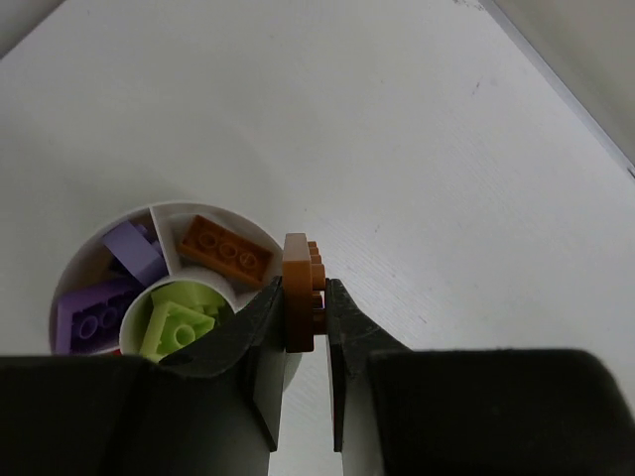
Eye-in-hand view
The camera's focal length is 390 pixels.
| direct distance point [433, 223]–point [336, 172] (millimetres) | 104 |
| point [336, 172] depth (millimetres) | 342 |
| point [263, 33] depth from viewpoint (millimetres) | 325 |
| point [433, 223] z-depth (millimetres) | 365 |
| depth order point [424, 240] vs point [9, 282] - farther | point [424, 240] |
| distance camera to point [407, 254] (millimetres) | 360 |
